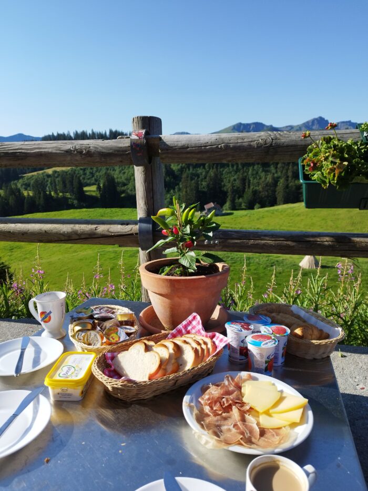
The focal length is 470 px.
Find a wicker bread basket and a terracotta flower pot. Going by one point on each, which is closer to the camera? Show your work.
Wicker bread basket: pixel (150, 384), depth ≈ 89.7 cm
Terracotta flower pot: pixel (182, 292), depth ≈ 113.5 cm
Compare the depths: 89.7 < 113.5
Closer to the camera: wicker bread basket
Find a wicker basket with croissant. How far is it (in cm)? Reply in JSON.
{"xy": [303, 330], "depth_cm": 110.9}
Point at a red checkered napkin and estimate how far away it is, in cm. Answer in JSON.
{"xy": [177, 332], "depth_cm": 109.2}
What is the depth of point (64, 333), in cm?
121.6
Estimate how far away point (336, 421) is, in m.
0.874
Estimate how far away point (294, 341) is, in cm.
107.7
